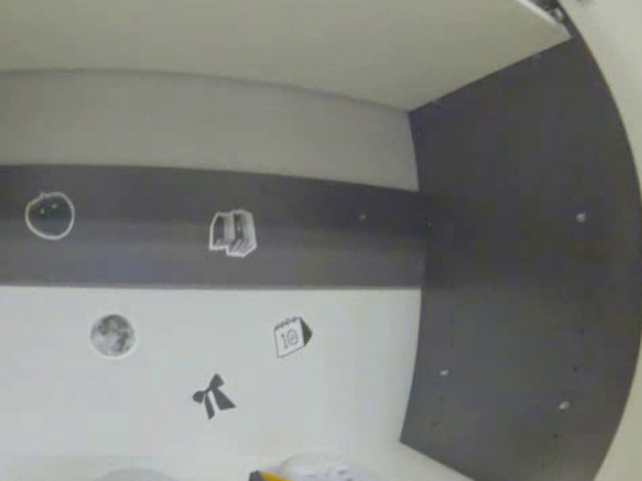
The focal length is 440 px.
Input: Camera-wise, pixel (418, 210) or pixel (465, 357), which is closer?
Options: pixel (465, 357) | pixel (418, 210)
Output: pixel (465, 357)
Input: distance from camera to pixel (238, 445)?
Options: 20 cm | 10 cm | 40 cm
Output: 40 cm
Input: I'd like to know the distance between pixel (385, 384) and pixel (2, 77).
Options: 57 cm | 272 cm | 161 cm | 96 cm
Output: 57 cm
Input: How far into the scene is pixel (385, 384), counting from the camera?
Options: 49 cm | 99 cm
Output: 49 cm
Input: Compute the depth of pixel (2, 77) in camera coordinates.
Options: 14 cm | 31 cm | 3 cm | 7 cm
Output: 31 cm
Input: What distance is pixel (346, 323) from the camera at?
Options: 47 cm | 31 cm | 21 cm
Output: 47 cm
